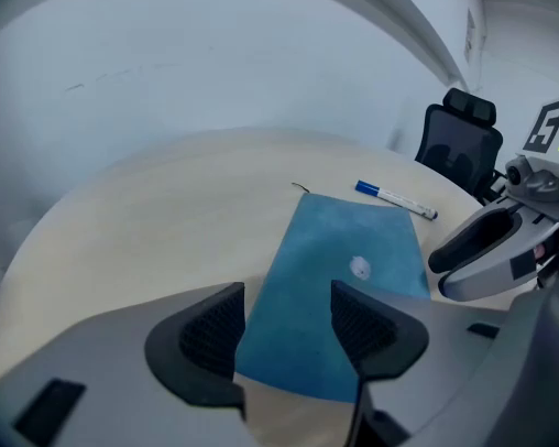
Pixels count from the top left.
Q: Compare the depth of the spot at <314, 53> and the blue cap located at <366, 188>. Which is farther? Answer in a sentence.
A: Given the spot at <314, 53> and the blue cap located at <366, 188>, the farther one from the lens is the spot at <314, 53>.
Q: From where this photo was taken, how far away is the spot at <328, 272>? Answer in a sentence.
A: The range from the camera to the spot at <328, 272> is 14.3 centimetres.
Q: Quick check: how far is the blue cap located at <366, 188> from the spot at <277, 195>? Answer in a sentence.
A: The spot at <277, 195> lies at a distance from the blue cap located at <366, 188> of about 15.2 centimetres.
Q: How far away from the viewer does the spot at <277, 195> sit? Answer in a sentence.
A: From the lens, the spot at <277, 195> is about 24.3 centimetres away.
